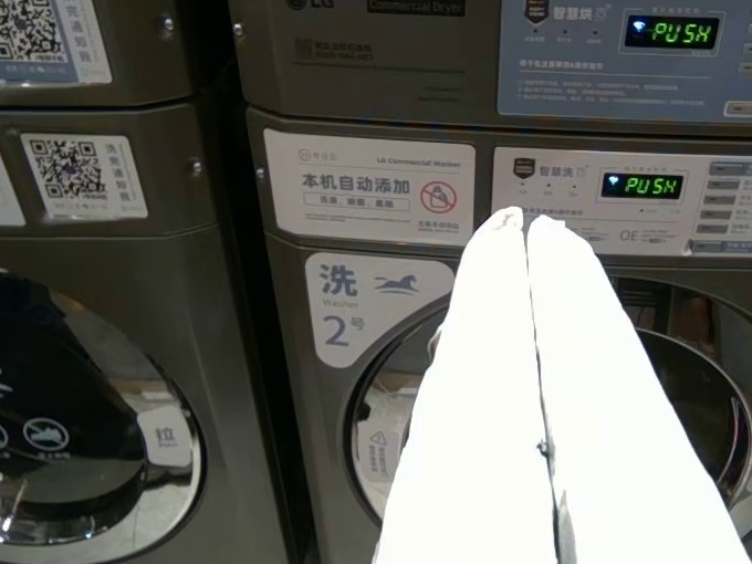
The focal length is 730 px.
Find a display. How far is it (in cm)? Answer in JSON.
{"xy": [651, 32], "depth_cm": 56.0}
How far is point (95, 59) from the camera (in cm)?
61.1
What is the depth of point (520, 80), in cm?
58.7
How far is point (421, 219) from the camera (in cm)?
67.3
